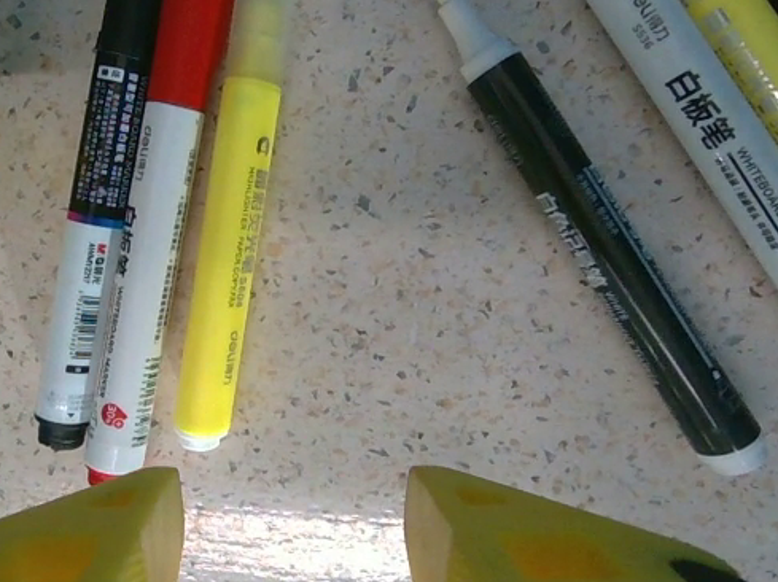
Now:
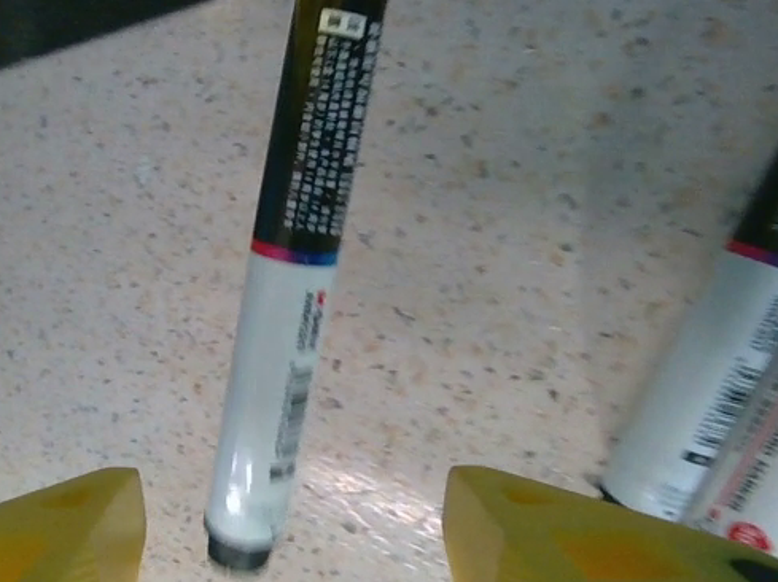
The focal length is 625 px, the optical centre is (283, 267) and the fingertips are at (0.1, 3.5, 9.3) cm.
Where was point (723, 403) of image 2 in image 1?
[79, 325]
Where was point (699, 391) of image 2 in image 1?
[66, 321]
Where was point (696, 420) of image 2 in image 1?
[68, 342]
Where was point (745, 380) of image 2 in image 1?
[89, 306]
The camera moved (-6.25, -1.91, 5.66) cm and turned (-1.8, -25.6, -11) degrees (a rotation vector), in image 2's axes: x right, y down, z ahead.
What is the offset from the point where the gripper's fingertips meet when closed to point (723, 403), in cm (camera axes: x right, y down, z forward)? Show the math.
Same point in image 1: (79, 325)
Lens distortion: small
Corrected for the turn = (79, 325) rotated by (1.8, 25.6, 11) degrees = (359, 291)
Parallax in x = 359 − 723 = -364 px
Pixels from centre = 359 − 283 = 76 px
Depth = (focal length × move right − pixels from centre × move ahead) ÷ parallax = (625 × (-6.25) − 76 × 5.66) ÷ (-364) = (-3906.25 − 430.16) ÷ (-364) = -4336.41 ÷ (-364) = 11.9 cm
Right of the camera = (x − centre x) × depth ÷ focal length = (723 − 283) × 11.9 ÷ 625 = 8.4 cm
Down from the camera = (y − centre y) × depth ÷ focal length = (403 − 267) × 11.9 ÷ 625 = 2.6 cm
Offset = (right, down, depth) − fingertips = (8.4, 2.6, 11.9) − (0.1, 3.5, 9.3) = (8.3, -0.9, 2.6) cm
Between the fingers? no
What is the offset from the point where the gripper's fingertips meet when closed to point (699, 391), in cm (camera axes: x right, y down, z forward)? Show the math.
Same point in image 1: (66, 321)
Lens distortion: small
Corrected for the turn = (66, 321) rotated by (1.8, 25.6, 11) degrees = (348, 285)
Parallax in x = 348 − 699 = -351 px
Pixels from centre = 348 − 283 = 65 px
Depth = (focal length × move right − pixels from centre × move ahead) ÷ parallax = (625 × (-6.25) − 65 × 5.66) ÷ (-351) = (-3906.25 − 367.9) ÷ (-351) = -4274.15 ÷ (-351) = 12.2 cm
Right of the camera = (x − centre x) × depth ÷ focal length = (699 − 283) × 12.2 ÷ 625 = 8.1 cm
Down from the camera = (y − centre y) × depth ÷ focal length = (391 − 267) × 12.2 ÷ 625 = 2.4 cm
Offset = (right, down, depth) − fingertips = (8.1, 2.4, 12.2) − (0.1, 3.5, 9.3) = (8.0, -1.1, 2.9) cm
Between the fingers? no
